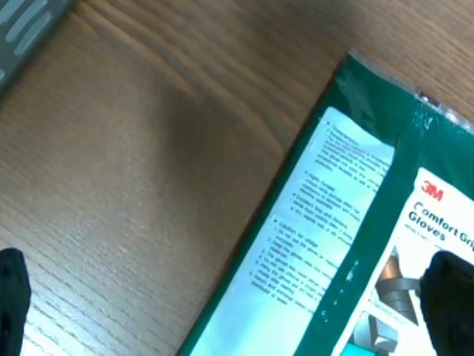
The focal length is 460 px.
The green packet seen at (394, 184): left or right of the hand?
Right
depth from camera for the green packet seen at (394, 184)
Approx. 0.281 m
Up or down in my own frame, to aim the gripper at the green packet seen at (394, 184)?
Down
